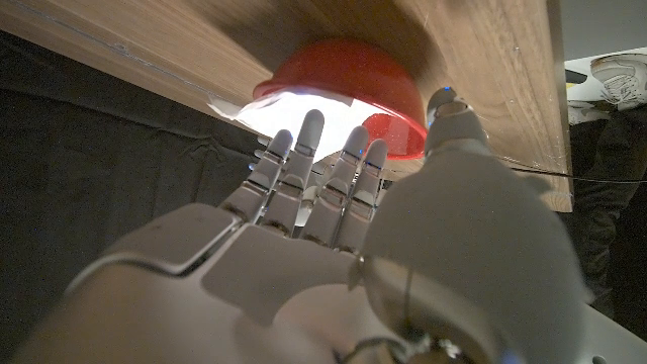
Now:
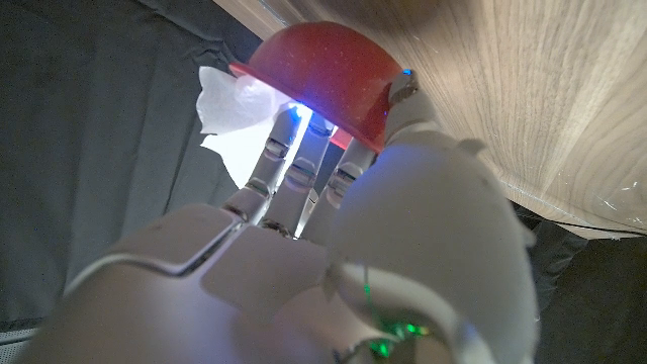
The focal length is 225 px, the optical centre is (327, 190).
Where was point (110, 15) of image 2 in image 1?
[127, 139]
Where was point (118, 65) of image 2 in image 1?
[132, 171]
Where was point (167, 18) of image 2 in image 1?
[167, 131]
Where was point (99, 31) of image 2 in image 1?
[119, 151]
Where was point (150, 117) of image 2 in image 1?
[157, 207]
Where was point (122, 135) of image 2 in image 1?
[135, 226]
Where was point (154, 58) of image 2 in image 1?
[159, 160]
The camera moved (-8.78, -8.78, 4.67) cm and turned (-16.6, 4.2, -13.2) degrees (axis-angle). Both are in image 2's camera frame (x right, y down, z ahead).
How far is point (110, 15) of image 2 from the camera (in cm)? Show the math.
Same point in image 1: (127, 139)
Lens distortion: small, but non-square pixels can throw off triangulation
Estimated depth ≈ 40.1 cm
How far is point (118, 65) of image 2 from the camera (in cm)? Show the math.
Same point in image 1: (132, 171)
Lens distortion: small, but non-square pixels can throw off triangulation
Estimated depth ≈ 43.6 cm
